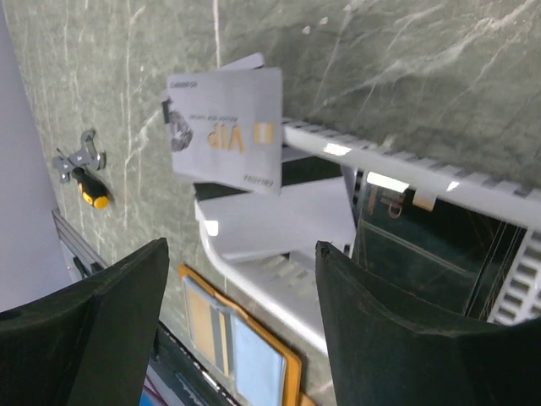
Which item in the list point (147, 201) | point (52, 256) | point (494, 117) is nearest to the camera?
point (494, 117)

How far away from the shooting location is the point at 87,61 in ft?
1.207

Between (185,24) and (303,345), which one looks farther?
(303,345)

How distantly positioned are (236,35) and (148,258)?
150mm

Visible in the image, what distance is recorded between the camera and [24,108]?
2.021 ft

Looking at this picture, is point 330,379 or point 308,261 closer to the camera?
point 308,261

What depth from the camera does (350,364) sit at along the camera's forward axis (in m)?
0.093

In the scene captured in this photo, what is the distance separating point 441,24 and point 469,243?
0.274 feet

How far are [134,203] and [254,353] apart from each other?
0.699ft

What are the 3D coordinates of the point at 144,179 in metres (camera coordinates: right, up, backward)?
(-0.127, 0.024, -0.365)

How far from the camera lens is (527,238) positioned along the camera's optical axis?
0.137 m

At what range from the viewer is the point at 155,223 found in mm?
384

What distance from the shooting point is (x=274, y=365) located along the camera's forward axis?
0.287m

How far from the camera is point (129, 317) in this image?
0.330ft

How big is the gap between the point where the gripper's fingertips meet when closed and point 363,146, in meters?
0.066

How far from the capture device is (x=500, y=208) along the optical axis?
105mm

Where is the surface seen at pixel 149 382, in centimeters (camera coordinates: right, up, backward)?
(-20.3, -29.9, -60.0)

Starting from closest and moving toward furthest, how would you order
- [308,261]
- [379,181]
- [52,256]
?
[379,181] → [308,261] → [52,256]

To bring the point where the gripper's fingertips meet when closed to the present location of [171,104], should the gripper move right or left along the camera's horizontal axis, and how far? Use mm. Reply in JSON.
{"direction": "left", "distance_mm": 43}

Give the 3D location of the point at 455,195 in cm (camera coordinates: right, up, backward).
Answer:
(5.5, 0.2, -11.2)

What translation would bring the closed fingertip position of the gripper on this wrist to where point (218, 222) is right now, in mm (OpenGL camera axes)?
(-18, 6, -66)

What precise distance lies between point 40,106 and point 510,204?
0.625m

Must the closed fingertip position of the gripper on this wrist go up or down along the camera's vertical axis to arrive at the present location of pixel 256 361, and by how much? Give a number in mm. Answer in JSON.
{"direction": "down", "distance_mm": 114}

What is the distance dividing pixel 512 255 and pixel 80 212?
23.34 inches

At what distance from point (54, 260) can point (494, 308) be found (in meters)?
0.830

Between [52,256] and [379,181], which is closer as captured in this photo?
[379,181]

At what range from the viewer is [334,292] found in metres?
0.111
